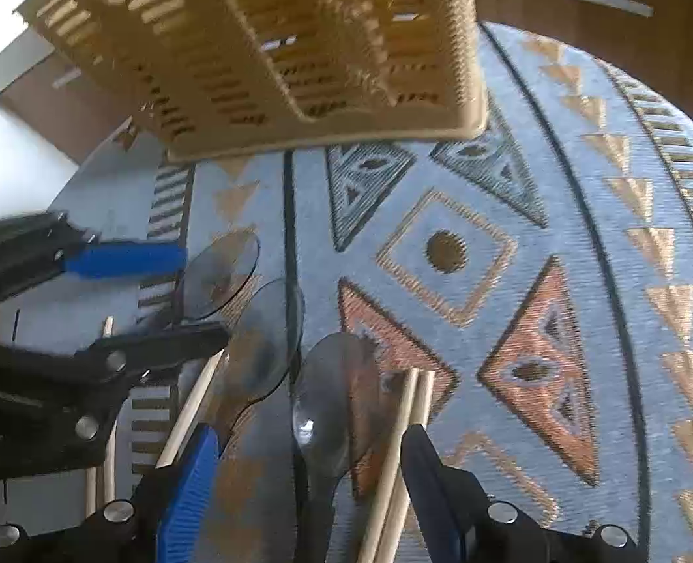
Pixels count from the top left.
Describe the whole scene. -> A tan plastic basket with slotted sides sits on a table covered by a blue patterned cloth with triangles and diamonds. In front of it are see-through dark spoons and thin wooden sticks. Black gripper parts with blue pads reach in from the left and bottom edges.
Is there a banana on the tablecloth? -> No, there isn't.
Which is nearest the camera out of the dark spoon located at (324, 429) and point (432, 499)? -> point (432, 499)
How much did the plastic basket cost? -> The photo can't show its price.
